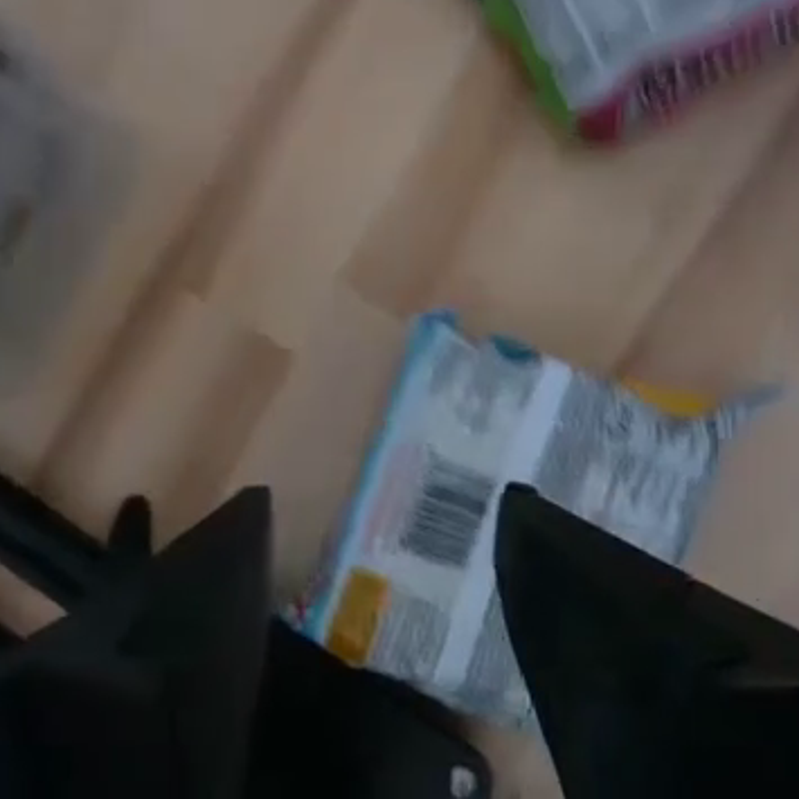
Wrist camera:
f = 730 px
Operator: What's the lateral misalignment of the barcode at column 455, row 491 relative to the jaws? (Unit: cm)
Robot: 2.7 centimetres to the right
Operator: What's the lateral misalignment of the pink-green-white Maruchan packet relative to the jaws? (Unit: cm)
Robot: 7.0 centimetres to the right
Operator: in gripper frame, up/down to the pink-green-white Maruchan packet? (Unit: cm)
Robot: 7.8 centimetres up
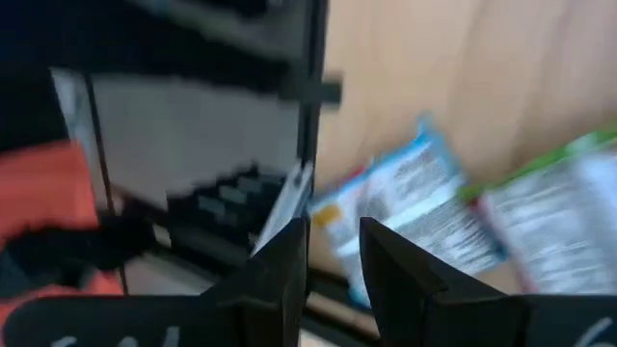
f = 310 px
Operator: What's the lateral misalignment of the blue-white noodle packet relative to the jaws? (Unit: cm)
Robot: 5.6 centimetres to the right
